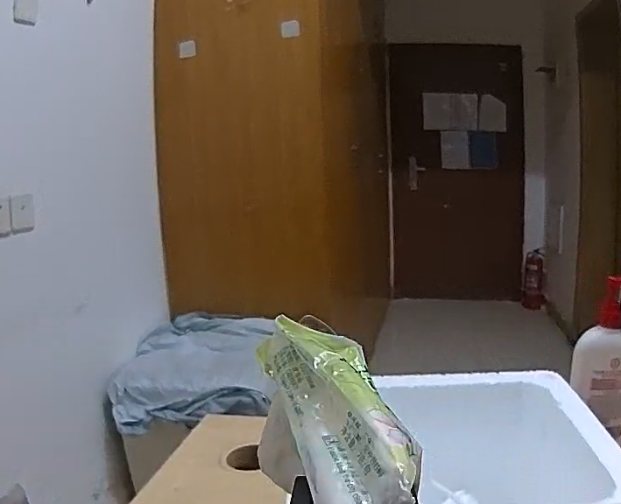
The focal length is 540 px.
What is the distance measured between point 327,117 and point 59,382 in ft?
3.869

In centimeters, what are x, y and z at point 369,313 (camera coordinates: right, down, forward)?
(31.3, 32.8, 285.3)

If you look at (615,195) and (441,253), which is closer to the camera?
(615,195)

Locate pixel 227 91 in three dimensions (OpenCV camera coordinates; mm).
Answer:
(-281, -547, 1753)

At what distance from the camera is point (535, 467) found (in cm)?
31.7

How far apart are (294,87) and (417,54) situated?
2.664 meters

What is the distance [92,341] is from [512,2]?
389.2 centimetres

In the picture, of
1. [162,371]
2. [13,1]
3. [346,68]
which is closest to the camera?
[13,1]

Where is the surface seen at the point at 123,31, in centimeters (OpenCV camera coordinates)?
(-60.6, -73.5, 158.3)

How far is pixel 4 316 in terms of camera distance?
3.601 feet

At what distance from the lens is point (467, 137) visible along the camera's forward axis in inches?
157.94

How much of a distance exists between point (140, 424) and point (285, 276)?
0.695 meters

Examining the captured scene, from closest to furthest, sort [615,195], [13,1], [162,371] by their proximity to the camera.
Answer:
[13,1] → [162,371] → [615,195]

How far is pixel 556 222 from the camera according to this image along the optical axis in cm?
352.4

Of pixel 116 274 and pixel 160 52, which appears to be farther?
pixel 160 52

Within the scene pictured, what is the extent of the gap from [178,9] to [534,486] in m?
1.868

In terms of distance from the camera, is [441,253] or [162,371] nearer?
[162,371]

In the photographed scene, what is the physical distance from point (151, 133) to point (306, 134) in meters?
0.544

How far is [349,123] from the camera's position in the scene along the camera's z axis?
2.249 m

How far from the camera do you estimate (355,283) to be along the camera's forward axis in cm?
239.9

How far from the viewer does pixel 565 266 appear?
323.1 cm

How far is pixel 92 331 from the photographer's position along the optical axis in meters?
1.446

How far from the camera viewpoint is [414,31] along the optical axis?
397.9 centimetres
